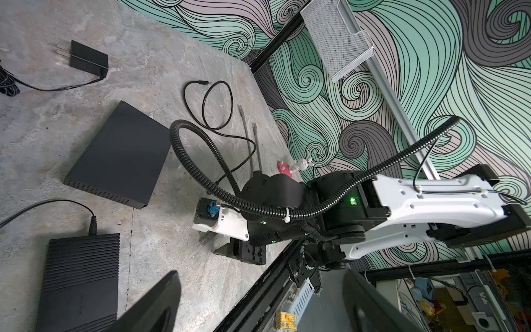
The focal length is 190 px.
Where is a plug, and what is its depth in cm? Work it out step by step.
Pixel: (89, 60)
Edges: (78, 68), (87, 46)
Apparent size = √((87 - 78)² + (68 - 46)²) = 24 px
Actual size ≈ 4.1 cm
Distance from the camera = focal length · actual size / apparent size = 190 · 4.1 / 24 = 32.5 cm
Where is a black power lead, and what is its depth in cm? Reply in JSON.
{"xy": [93, 227], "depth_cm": 24.7}
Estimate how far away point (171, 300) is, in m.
0.082
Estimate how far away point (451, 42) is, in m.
0.574
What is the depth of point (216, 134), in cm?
52.3
